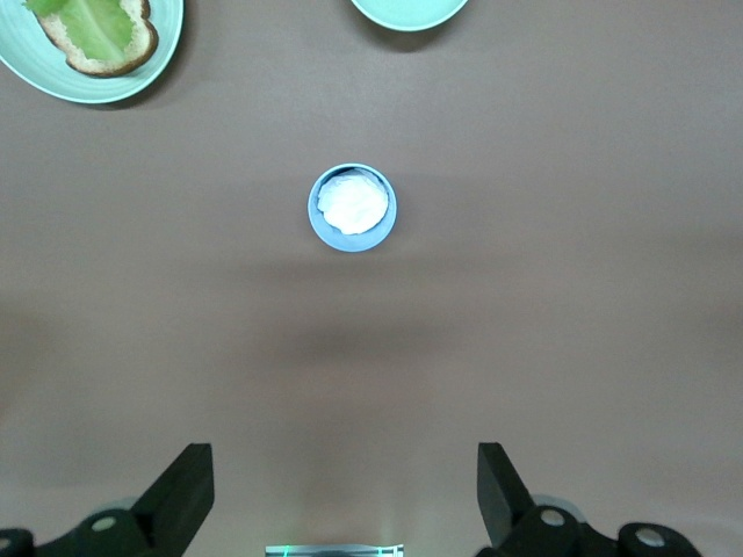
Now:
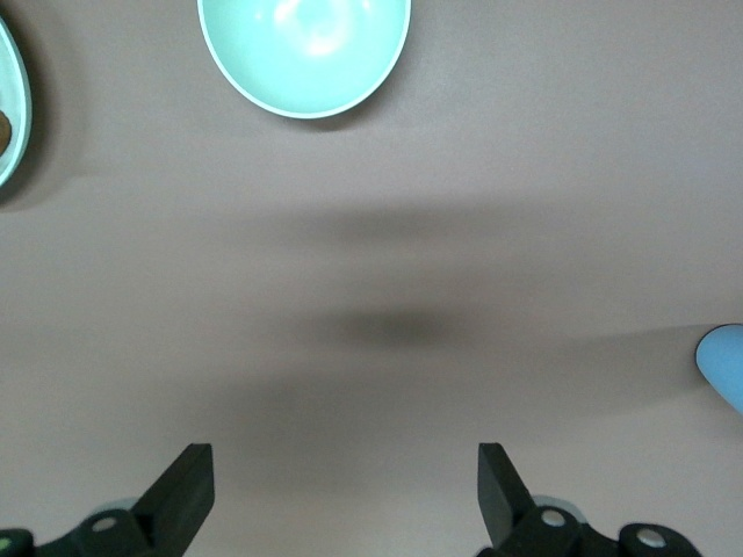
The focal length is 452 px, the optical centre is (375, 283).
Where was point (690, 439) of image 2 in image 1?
[671, 310]
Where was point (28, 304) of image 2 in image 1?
[151, 188]
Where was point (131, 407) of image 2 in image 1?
[227, 281]
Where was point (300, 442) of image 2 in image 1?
[366, 313]
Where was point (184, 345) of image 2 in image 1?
[278, 225]
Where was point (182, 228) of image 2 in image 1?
[287, 124]
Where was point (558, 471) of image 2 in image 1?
[571, 339]
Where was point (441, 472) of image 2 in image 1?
[479, 340]
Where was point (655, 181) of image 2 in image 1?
[648, 97]
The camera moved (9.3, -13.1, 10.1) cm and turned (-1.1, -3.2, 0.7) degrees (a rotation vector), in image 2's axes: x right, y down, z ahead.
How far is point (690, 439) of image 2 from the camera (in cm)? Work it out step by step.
Match in image 1: (671, 310)
Lens distortion: small
With the camera's turn undone = (671, 310) rotated by (1.1, 3.2, -0.7) degrees = (708, 298)
Disparity in y = 298 - 439 = -141 px
Pixels from centre = 298 - 283 = 15 px
Depth = (focal length * move down - pixels from centre * move ahead) / disparity = (452 * (-13.1) - 15 * 10.1) / (-141) = (-5921.2 - 151.5) / (-141) = -6072.7 / (-141) = 43.1 cm
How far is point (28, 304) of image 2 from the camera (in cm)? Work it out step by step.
Match in image 1: (151, 188)
Lens distortion: small
With the camera's turn undone = (151, 188) rotated by (1.1, 3.2, -0.7) degrees = (180, 184)
Disparity in x = 180 - 28 = 152 px
Pixels from centre = 180 - 375 = -195 px
Depth = (focal length * move right - pixels from centre * move ahead) / disparity = (452 * 9.3 - (-195) * 10.1) / 152 = (4203.6 - (-1969.5)) / 152 = 6173.1 / 152 = 40.6 cm
